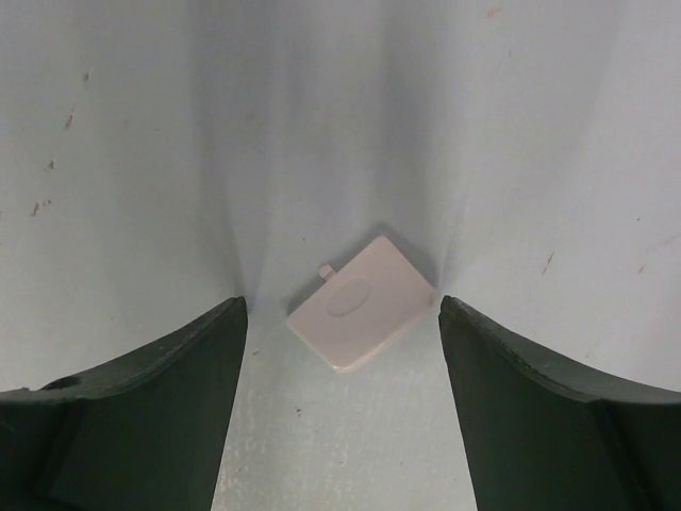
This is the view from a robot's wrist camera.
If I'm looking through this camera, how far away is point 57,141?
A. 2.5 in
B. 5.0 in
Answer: B
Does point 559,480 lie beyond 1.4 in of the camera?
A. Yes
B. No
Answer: A
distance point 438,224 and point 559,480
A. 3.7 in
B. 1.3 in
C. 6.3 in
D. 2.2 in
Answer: A
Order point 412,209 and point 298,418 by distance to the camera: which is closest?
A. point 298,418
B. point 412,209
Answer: B
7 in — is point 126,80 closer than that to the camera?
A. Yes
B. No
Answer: A
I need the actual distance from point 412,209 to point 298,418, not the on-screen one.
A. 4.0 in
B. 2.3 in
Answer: A
